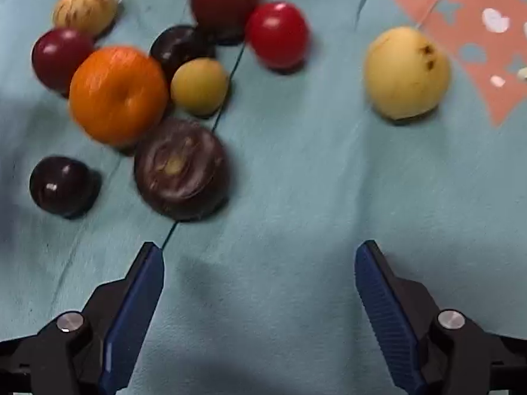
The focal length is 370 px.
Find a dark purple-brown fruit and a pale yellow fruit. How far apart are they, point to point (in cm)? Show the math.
Dark purple-brown fruit: at (181, 167), depth ≈ 13.9 cm
Pale yellow fruit: at (407, 73), depth ≈ 12.6 cm
Gap in the image plane ≈ 9.2 cm
Depth gap = 13.9 − 12.6 = 1.3 cm
Straight-line distance = √(gap in the image plane² + depth gap²) = √(9.2² + 1.3²) = 9.3 cm
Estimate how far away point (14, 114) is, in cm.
20.1
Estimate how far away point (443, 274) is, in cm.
12.0
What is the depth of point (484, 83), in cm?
15.0
